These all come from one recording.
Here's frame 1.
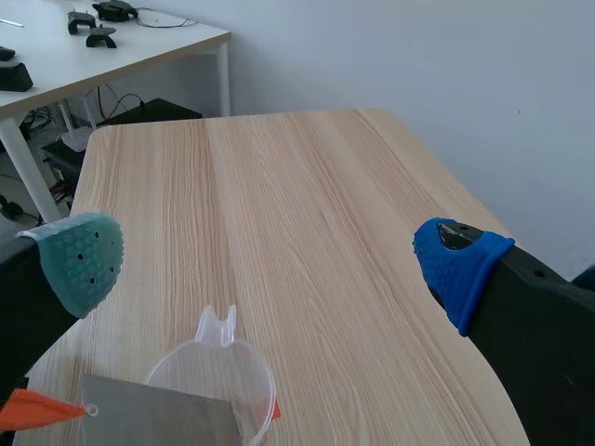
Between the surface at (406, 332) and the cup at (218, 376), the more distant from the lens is the surface at (406, 332).
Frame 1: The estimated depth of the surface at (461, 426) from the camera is 32.5 cm.
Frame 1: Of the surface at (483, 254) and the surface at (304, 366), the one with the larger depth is the surface at (304, 366).
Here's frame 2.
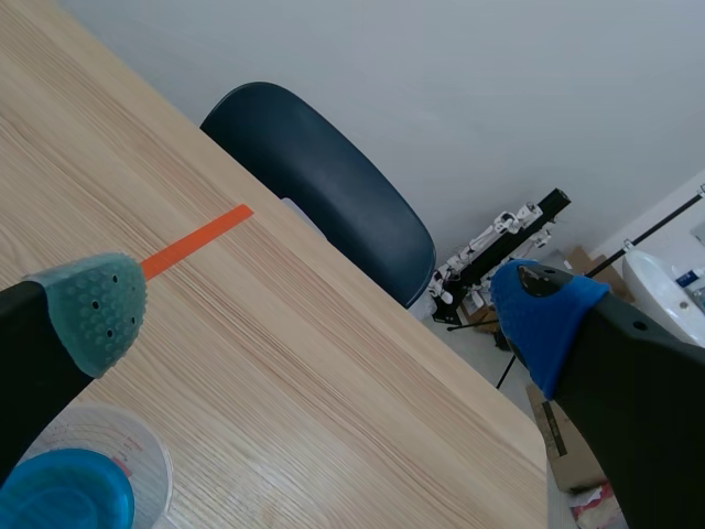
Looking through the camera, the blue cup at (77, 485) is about 27.0 cm away.
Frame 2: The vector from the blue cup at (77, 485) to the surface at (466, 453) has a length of 40.1 cm.
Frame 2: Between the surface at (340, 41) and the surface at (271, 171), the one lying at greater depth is the surface at (340, 41).
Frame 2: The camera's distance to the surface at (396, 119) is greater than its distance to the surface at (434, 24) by 19.5 cm.
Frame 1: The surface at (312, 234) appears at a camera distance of 49.9 cm.
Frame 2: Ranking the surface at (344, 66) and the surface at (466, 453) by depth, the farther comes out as the surface at (344, 66).
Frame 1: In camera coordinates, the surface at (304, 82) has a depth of 104.9 cm.
